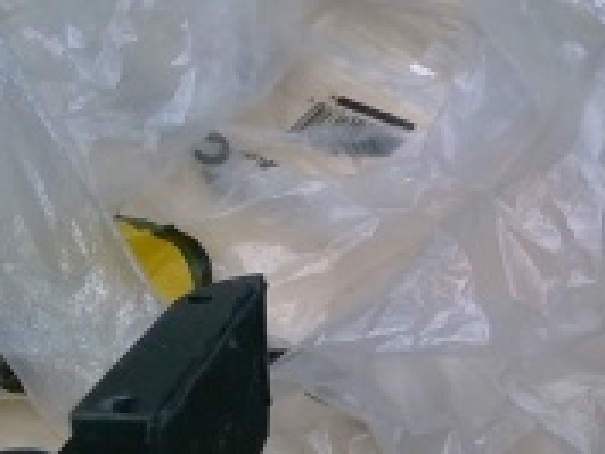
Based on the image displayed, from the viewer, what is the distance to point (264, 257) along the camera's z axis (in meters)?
0.216

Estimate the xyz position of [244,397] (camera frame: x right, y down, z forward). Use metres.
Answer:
(-0.007, 0.020, 0.090)

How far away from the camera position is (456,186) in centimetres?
21.7

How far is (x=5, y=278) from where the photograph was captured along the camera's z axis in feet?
0.555

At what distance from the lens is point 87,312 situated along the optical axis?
15.8cm

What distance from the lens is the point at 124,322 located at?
15.3 cm

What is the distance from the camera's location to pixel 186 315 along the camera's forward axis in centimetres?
9.1

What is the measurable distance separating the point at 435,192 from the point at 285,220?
4.5 cm

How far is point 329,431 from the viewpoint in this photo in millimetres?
178

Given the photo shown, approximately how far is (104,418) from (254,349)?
3.0 centimetres

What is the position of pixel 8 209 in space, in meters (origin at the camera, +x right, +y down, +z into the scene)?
(-0.065, -0.003, 0.180)

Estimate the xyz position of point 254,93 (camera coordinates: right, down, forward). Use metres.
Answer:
(-0.015, -0.045, 0.261)

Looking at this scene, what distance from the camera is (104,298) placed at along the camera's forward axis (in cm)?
16.1

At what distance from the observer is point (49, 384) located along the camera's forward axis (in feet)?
0.500

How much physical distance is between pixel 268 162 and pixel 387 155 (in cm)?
3.8
